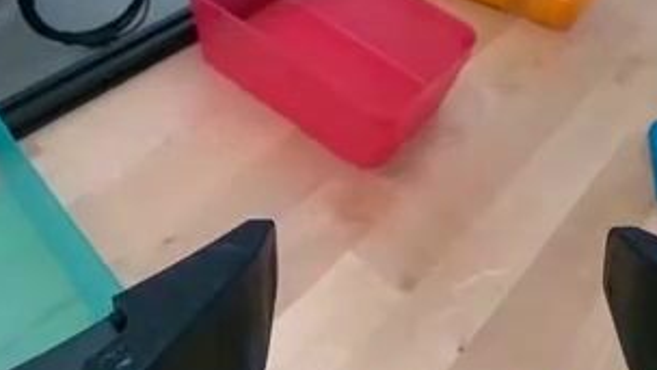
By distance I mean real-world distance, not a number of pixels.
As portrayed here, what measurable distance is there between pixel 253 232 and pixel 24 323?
1.095ft

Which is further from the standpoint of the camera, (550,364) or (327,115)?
(327,115)

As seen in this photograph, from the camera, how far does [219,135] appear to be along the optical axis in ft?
1.616

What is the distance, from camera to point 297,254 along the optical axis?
0.443 metres

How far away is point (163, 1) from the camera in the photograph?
1766mm

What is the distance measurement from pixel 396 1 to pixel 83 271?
300 mm

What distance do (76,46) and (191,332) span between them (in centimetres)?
170.8

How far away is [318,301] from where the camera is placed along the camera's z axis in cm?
42.5

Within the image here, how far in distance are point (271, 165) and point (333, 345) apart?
13.5cm

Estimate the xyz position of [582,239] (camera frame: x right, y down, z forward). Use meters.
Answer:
(0.178, 0.038, 0.484)

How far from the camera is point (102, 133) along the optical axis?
479 millimetres

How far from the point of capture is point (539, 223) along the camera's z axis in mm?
486

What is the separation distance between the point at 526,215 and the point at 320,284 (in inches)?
6.26

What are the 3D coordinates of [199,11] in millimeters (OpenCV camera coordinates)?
(-90, -122, 495)

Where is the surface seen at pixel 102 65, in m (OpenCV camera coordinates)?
(-0.157, -0.084, 0.496)

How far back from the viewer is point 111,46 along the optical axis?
0.503m

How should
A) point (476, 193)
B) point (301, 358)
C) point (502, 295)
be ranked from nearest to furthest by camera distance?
1. point (301, 358)
2. point (502, 295)
3. point (476, 193)

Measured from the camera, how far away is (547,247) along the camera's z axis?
0.474 metres

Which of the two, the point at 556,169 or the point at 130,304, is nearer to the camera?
the point at 130,304

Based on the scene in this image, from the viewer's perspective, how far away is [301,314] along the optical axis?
41.9 cm

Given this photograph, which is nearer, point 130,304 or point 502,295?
point 130,304

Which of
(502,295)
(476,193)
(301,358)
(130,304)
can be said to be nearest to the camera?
(130,304)

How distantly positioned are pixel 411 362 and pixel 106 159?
233 millimetres
